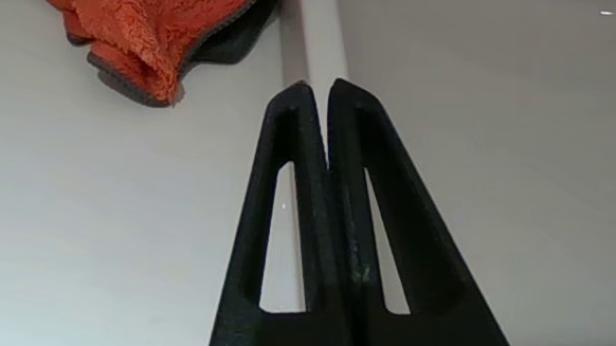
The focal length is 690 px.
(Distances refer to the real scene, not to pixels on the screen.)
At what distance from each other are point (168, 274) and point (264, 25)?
14.3 cm

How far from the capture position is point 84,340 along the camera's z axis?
261 mm

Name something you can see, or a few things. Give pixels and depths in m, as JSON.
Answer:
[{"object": "sink basin", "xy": [587, 210], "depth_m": 0.373}]

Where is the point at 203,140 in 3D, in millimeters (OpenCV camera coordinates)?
(-48, -15, 319)

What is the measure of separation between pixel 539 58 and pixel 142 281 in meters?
0.290

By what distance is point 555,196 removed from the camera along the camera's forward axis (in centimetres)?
37.5

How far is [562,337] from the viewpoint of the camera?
326mm

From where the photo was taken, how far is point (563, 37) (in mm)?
454

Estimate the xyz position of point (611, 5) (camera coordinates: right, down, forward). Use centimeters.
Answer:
(20.4, -11.3, 47.5)

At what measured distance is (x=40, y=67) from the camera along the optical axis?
1.111ft

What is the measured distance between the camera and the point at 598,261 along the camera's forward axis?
355 mm

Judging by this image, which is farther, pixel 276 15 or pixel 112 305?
pixel 276 15

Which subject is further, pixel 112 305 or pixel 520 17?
pixel 520 17

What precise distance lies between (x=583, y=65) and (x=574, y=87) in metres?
0.023

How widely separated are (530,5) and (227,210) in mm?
279

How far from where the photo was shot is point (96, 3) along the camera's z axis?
305 millimetres

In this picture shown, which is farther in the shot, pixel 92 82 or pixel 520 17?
pixel 520 17

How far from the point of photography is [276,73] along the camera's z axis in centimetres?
34.5
